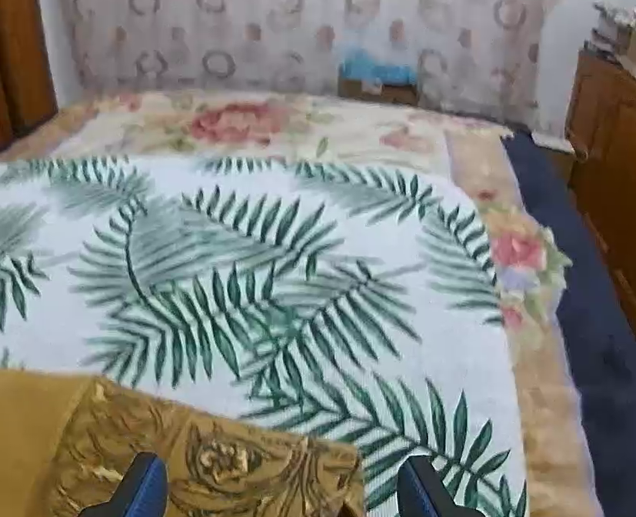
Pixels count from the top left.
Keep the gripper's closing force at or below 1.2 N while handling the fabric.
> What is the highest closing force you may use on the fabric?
1.2 N
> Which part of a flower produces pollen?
The anther
> depth of the spot at pixel column 59, row 15 relative to the spot at pixel column 597, row 501, how much more
Measure in centimetres. A rough figure will do. Answer in a sentence.
How much farther the spot at pixel column 59, row 15 is than the spot at pixel column 597, row 501 from the camera: 149 cm.
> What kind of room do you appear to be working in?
A bedroom
> In terms of distance to the camera, which is greater: the spot at pixel column 115, row 165 or the spot at pixel column 312, row 15? Answer in a sentence.
Between the spot at pixel column 312, row 15 and the spot at pixel column 115, row 165, the one that lies farther from the camera is the spot at pixel column 312, row 15.
> Tell me if the spot at pixel column 327, row 213 is farther away than the spot at pixel column 222, row 448. (yes/no)
Yes
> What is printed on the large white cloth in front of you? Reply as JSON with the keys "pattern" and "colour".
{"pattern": "palm leaves", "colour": "green"}
> Which is closest to the camera between the spot at pixel column 258, row 99 and the palm-leaf bedspread located at column 217, row 260? Answer in a sentence.
Checking the spot at pixel column 258, row 99 against the palm-leaf bedspread located at column 217, row 260, the one with less depth is the palm-leaf bedspread located at column 217, row 260.
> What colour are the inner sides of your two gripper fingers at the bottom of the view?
The inner sides of my gripper fingers are blue.
